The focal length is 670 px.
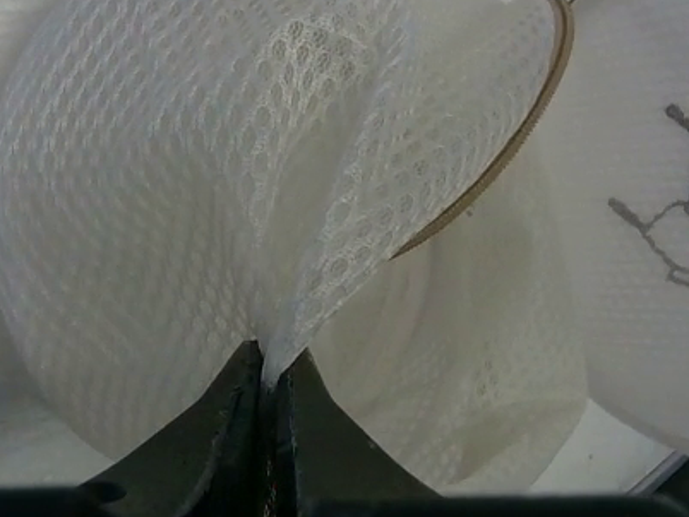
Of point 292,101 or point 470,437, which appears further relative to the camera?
point 470,437

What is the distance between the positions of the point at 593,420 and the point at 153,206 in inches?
11.72

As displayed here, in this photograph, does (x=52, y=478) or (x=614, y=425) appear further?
(x=614, y=425)

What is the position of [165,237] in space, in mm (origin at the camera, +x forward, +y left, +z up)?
(154, 42, 5)

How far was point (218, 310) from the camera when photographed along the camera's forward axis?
0.15 m

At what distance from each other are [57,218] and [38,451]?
68mm

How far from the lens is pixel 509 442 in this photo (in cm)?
18.7

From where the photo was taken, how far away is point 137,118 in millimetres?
155

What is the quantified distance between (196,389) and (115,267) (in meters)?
0.03

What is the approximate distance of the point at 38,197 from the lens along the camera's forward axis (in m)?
0.15

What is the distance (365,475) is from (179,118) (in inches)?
3.98

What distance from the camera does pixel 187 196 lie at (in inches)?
6.00

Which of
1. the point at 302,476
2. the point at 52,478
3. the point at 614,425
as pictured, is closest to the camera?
the point at 302,476

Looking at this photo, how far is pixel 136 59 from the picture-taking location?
0.16m

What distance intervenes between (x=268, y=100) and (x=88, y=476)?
0.12 m

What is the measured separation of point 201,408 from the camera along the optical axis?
0.10 m

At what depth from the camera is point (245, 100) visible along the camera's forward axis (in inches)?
5.79

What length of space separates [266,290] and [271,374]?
26 millimetres

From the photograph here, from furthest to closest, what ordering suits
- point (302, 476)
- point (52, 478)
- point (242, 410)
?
point (52, 478) > point (242, 410) > point (302, 476)

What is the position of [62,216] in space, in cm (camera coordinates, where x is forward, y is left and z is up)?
(15.4, 6.6, 1.0)

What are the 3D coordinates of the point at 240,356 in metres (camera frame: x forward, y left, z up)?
(0.132, 0.021, -0.019)

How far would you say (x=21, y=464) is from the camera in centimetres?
17.6

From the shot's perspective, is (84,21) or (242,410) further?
(84,21)
